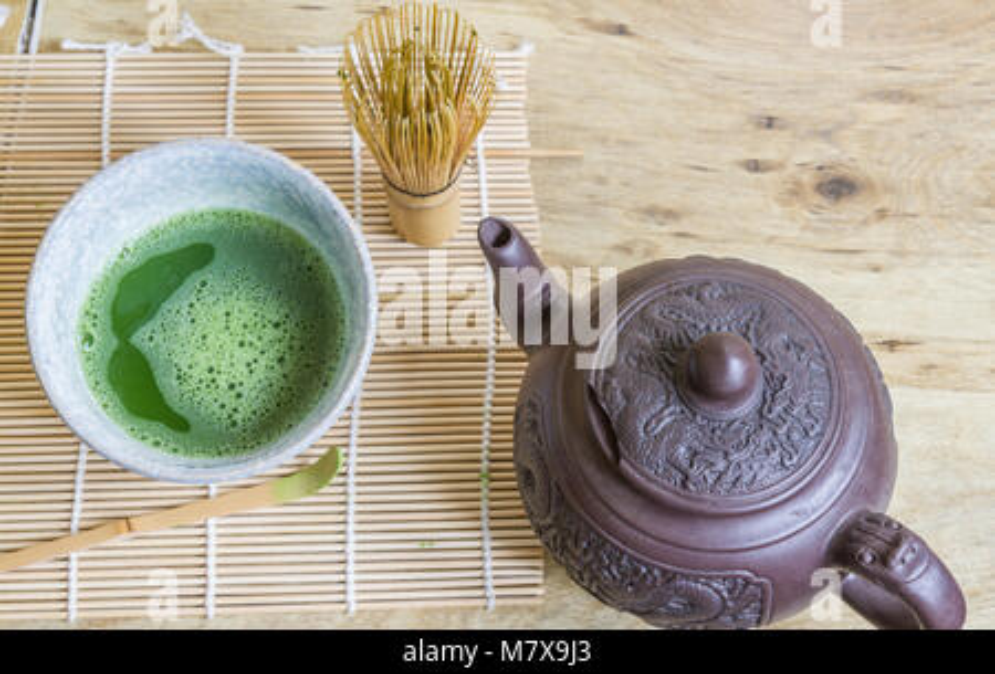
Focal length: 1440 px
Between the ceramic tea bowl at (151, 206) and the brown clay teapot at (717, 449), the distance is 22 centimetres.
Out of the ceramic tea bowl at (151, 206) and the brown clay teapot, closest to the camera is the brown clay teapot.
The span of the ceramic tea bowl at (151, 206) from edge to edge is 12 centimetres.
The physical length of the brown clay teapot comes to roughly 19 centimetres.
